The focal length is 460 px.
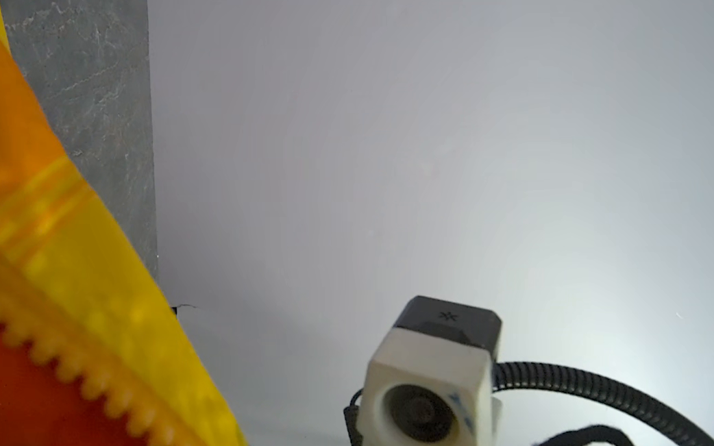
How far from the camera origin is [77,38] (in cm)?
28.7

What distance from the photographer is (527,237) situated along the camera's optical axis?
25.23 inches

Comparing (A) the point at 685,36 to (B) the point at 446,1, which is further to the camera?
(A) the point at 685,36

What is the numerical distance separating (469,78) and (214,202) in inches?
12.78

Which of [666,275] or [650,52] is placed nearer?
[650,52]

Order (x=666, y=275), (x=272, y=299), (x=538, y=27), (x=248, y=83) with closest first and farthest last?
(x=248, y=83) < (x=538, y=27) < (x=272, y=299) < (x=666, y=275)

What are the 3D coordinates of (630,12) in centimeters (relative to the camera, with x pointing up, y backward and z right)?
(20.8, -57.5, 28.3)

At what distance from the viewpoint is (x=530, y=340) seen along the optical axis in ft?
2.266

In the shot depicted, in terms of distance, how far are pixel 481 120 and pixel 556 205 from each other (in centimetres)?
14.5

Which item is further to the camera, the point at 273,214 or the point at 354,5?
the point at 273,214

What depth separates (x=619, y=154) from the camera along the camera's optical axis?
0.626 metres

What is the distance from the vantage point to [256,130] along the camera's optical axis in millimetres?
536

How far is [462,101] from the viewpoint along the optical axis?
57.7cm

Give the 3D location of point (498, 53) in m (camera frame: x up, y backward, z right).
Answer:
(0.173, -0.566, 0.149)

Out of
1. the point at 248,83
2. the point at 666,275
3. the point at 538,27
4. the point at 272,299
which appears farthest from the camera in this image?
the point at 666,275

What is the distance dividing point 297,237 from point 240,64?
20.7 cm

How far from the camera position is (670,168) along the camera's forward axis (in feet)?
2.101

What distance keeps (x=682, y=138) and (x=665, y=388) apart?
0.346 meters

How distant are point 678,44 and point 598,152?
12.5 cm

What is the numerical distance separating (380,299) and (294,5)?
0.356 meters

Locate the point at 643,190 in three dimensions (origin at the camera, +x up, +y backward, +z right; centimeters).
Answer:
(3.3, -64.5, 33.9)

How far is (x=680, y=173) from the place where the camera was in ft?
2.116

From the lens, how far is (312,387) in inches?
26.40
